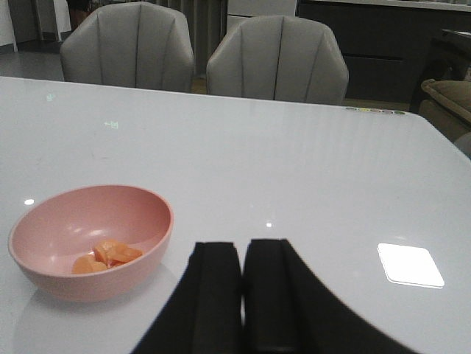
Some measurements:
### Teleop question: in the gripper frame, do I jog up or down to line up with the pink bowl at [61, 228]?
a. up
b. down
b

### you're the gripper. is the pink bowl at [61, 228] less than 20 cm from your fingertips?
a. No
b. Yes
a

